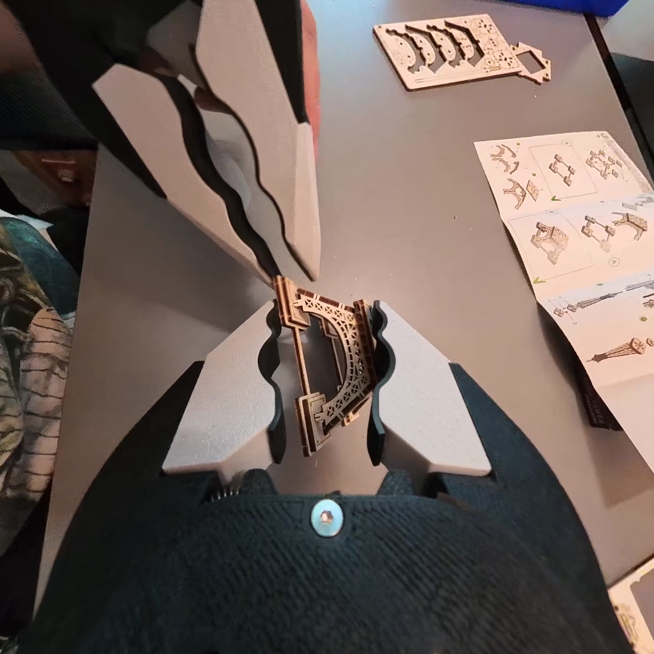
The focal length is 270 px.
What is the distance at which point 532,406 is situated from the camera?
22.6 centimetres

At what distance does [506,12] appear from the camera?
0.359 meters

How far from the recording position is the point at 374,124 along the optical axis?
0.269 m

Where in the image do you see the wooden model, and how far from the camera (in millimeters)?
[330, 368], 202 millimeters

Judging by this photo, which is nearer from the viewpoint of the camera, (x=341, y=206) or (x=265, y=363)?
(x=265, y=363)

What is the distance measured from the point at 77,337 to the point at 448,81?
41.9cm

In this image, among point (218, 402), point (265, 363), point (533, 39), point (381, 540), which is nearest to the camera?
point (381, 540)

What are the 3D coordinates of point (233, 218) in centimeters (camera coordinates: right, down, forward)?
(-4.2, -4.9, 12.3)

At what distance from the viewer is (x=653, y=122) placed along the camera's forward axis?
1.180 feet

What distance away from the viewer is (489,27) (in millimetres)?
335

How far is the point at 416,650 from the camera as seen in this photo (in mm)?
37

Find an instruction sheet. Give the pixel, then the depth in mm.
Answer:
[573,226], 254 mm

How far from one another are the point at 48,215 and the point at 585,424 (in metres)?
1.352

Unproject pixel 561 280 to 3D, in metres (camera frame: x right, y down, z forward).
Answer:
(0.214, -0.043, 0.250)

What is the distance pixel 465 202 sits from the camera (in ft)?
0.874

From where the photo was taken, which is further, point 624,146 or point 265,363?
point 624,146

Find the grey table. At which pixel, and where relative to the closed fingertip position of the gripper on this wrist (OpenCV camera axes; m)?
(407, 219), offset (0.073, -0.083, 0.096)

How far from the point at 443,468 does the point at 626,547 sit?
286 mm

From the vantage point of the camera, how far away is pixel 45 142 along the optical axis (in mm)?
246

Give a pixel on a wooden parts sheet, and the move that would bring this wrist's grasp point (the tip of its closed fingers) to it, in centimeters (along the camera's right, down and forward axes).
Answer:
[460, 53], offset (15.4, -30.2, 16.4)

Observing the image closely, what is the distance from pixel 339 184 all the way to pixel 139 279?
0.585ft
